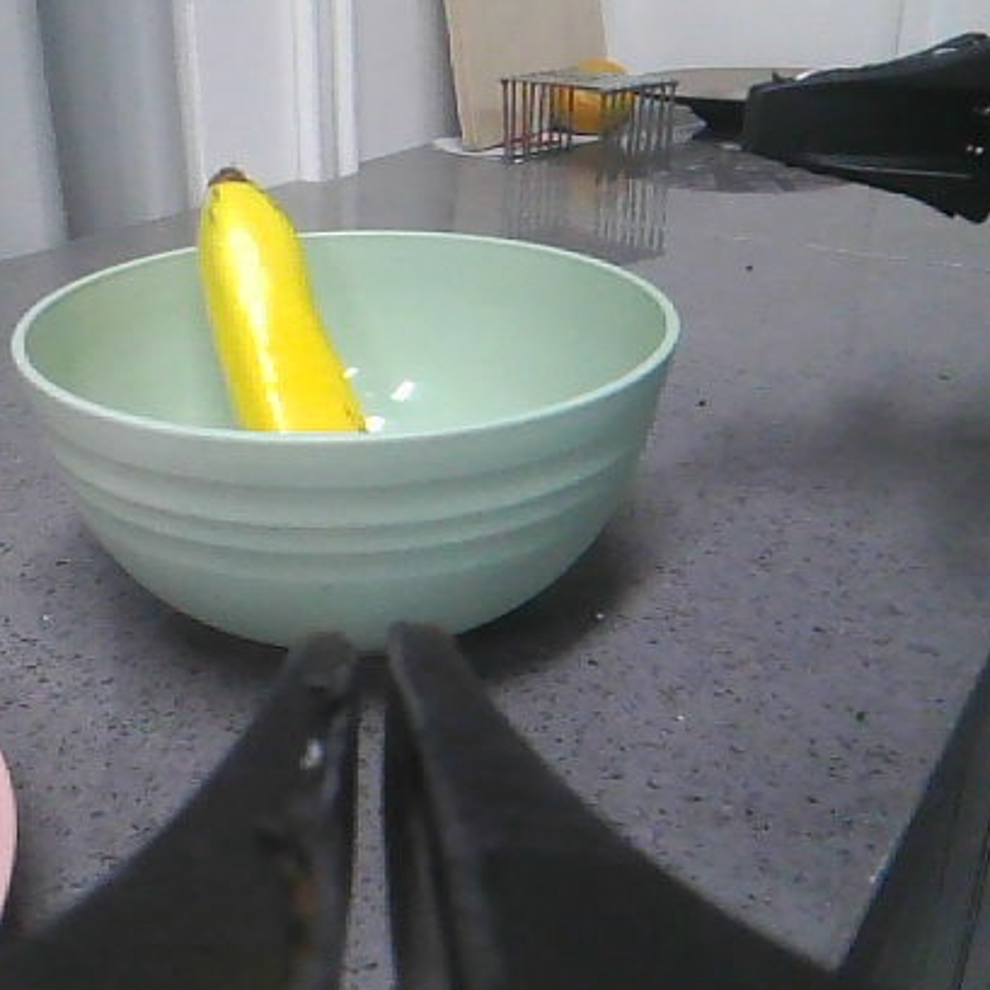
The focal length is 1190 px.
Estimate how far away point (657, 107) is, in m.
1.084
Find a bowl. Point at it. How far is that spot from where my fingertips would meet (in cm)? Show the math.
Where the fingertips would meet: pixel (362, 770), depth ≈ 11.6 cm
Bowl: pixel (354, 468), depth ≈ 27.8 cm
Forward = object depth − fingertip depth = 27.8 − 11.6 = 16.2 cm
Right of the fingertips ≈ -0.2 cm
Down from the fingertips ≈ -2.4 cm
Total distance = √(forward² + right² + down²) = √(16.2² + (-0.2)² + (-2.4)²) = 16.4 cm
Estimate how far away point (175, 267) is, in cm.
42.2
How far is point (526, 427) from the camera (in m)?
0.284
